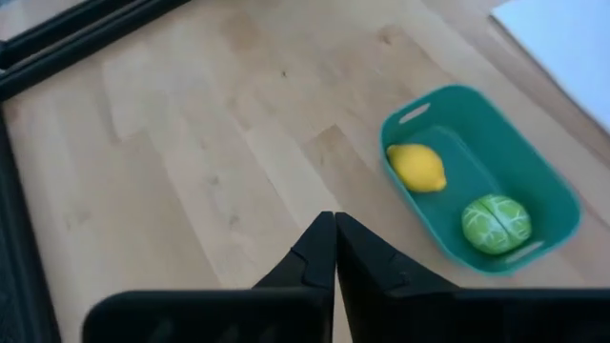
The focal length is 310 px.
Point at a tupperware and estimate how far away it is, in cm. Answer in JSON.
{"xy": [476, 181], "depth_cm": 29.8}
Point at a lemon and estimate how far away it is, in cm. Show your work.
Pixel: (416, 167)
Edges: (412, 144), (420, 192)
Span in pixels = sqrt((420 - 412)^2 + (192 - 144)^2) = 49 px
Physical span: about 4.4 cm
Distance = focal length * physical span / span in pixels = 310 * 4.4 / 49 = 27.8 cm
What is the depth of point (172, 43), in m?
0.397
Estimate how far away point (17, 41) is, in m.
0.398
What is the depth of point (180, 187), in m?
0.331
